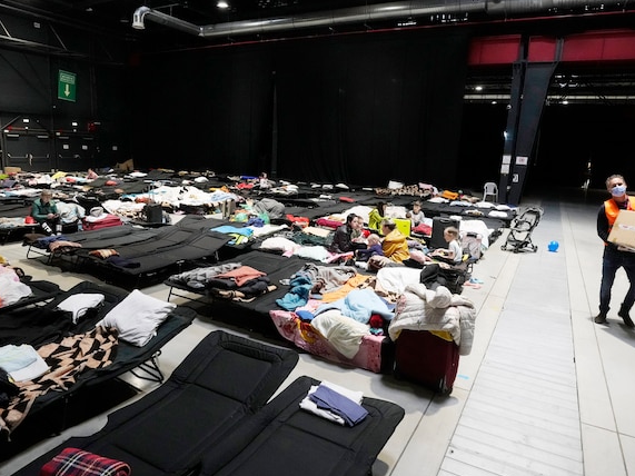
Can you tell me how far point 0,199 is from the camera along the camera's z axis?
7999 mm

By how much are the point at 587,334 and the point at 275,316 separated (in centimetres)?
289

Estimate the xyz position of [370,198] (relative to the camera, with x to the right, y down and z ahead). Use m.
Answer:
(1.35, -0.99, 10.83)

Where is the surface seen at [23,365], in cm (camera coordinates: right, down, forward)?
(-174, 76, 246)

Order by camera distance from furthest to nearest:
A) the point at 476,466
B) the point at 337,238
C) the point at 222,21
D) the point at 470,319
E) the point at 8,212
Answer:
the point at 222,21
the point at 8,212
the point at 337,238
the point at 470,319
the point at 476,466

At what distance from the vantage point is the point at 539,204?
12432 millimetres

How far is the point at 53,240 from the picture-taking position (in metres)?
5.26

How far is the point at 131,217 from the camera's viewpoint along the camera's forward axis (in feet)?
25.8

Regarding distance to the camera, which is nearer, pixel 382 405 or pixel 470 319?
pixel 382 405

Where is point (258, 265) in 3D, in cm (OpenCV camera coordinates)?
(-67, 32, 480)

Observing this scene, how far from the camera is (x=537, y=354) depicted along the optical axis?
3.52 m

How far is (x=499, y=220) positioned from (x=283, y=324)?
6.49 m

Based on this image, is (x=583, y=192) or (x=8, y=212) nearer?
(x=8, y=212)

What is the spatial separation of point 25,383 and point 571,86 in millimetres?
17611

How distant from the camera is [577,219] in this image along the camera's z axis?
1018 centimetres

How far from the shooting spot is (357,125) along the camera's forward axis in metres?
13.4

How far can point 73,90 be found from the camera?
1523 centimetres

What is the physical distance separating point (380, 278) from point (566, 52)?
29.3 ft

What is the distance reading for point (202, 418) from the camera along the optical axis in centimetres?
223

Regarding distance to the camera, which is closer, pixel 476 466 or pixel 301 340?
pixel 476 466

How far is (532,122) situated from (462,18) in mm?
3302

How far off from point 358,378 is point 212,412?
1.17 metres

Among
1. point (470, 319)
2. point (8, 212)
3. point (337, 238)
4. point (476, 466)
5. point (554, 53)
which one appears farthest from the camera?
point (554, 53)
